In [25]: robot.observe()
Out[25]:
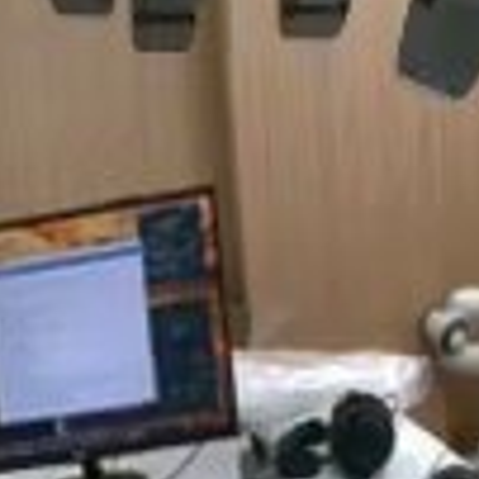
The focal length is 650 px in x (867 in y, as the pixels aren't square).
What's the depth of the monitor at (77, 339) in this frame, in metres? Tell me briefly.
The depth of the monitor at (77, 339) is 1.06 m.
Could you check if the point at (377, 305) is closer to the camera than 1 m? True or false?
false
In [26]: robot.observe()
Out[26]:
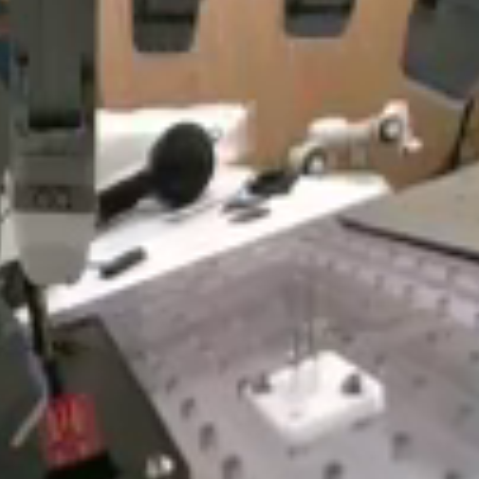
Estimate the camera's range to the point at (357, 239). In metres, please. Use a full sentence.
The image puts the point at (357, 239) at a depth of 0.42 m.
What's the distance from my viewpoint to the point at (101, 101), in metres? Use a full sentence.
Along the camera's viewing axis, the point at (101, 101) is 2.45 m out.
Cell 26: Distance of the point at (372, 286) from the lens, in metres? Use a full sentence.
As far as I can tell, the point at (372, 286) is 0.34 m from the camera.
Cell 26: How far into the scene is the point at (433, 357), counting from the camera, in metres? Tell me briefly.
The depth at the point at (433, 357) is 0.26 m.
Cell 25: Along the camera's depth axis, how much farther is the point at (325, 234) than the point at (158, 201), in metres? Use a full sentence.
Subtracting the depth of the point at (158, 201) from that of the point at (325, 234) gives 1.56 m.
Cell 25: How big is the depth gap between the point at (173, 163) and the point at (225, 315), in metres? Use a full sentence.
The extra depth of the point at (173, 163) over the point at (225, 315) is 1.63 m.
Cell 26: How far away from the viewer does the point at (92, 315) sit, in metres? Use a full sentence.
The camera is separated from the point at (92, 315) by 0.38 m.
